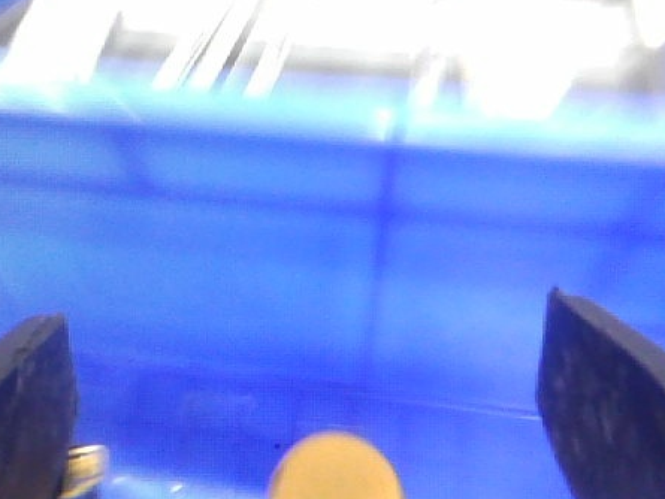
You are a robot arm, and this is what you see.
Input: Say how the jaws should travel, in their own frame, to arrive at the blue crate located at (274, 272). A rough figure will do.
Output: 10 mm left / 58 mm down / 132 mm forward
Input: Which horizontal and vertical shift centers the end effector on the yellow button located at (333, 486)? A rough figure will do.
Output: 10 mm right / 105 mm down
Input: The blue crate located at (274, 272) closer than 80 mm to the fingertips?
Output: no
